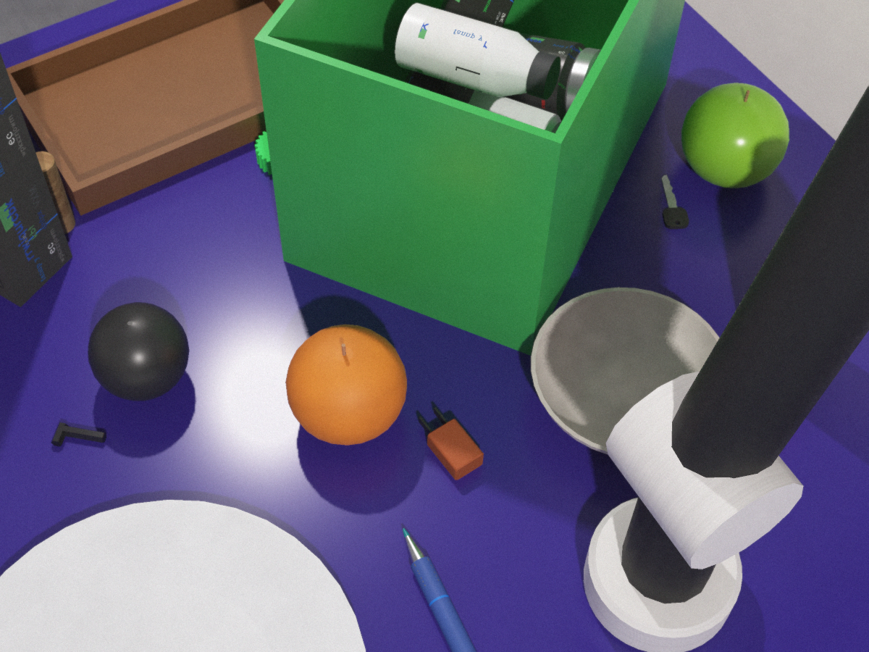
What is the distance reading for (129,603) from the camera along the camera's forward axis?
0.79 m

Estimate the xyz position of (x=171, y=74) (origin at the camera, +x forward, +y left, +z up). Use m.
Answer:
(1.059, 0.218, 0.209)

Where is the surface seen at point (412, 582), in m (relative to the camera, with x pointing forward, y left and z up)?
(0.809, 0.014, -0.163)

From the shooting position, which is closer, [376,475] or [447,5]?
[376,475]

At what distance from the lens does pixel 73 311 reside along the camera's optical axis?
3.033ft

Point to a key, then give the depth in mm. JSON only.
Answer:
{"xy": [672, 209], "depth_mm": 984}

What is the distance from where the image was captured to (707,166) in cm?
96.5

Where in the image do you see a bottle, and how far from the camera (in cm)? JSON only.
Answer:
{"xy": [473, 54], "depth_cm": 85.7}

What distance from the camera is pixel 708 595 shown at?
769 mm

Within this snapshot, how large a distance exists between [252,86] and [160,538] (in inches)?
16.24

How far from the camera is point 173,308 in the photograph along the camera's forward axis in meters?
0.93

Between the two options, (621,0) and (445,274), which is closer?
(445,274)

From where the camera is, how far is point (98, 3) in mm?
2076

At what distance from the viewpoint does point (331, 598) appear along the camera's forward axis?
2.582 feet

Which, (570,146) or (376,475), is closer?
(570,146)

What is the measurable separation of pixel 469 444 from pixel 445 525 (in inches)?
2.22

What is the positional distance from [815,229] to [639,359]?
1.228ft

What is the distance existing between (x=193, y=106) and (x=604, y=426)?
1.418 feet

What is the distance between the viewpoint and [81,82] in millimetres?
1052
